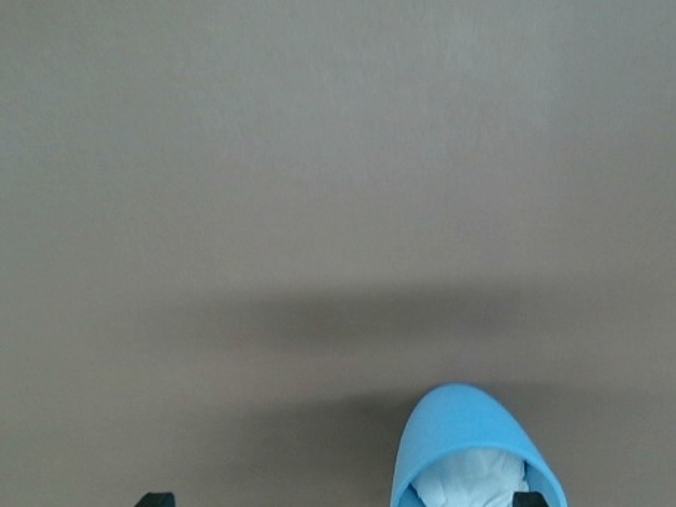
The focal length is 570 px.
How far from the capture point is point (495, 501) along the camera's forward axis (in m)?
0.281

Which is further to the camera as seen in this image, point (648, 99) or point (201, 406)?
point (201, 406)

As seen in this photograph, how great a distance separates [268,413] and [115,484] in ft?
0.364

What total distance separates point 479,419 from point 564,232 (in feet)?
0.395

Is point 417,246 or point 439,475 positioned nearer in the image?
point 439,475

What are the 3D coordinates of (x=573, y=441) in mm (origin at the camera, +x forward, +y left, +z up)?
(331, -144, -114)

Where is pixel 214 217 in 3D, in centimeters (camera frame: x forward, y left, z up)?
(33.2, 7.0, 2.0)

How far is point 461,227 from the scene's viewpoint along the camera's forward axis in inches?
12.60

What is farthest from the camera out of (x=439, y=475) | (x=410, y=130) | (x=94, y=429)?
(x=94, y=429)

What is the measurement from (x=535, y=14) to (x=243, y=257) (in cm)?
20.7

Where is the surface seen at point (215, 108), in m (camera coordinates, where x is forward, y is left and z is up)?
(0.324, 0.066, 0.079)

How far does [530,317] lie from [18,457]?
329mm

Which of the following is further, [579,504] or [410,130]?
[579,504]

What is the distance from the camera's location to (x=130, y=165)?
13.10 inches

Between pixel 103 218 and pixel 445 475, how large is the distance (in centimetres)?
23.8

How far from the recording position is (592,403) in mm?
326

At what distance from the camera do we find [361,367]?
337 millimetres

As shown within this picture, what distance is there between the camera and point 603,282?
1.038 ft

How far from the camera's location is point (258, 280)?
0.335m

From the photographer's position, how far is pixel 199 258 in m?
0.337

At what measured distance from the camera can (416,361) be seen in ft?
1.093

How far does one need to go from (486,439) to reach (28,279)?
10.90 inches

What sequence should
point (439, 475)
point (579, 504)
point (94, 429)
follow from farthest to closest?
point (94, 429) > point (579, 504) > point (439, 475)
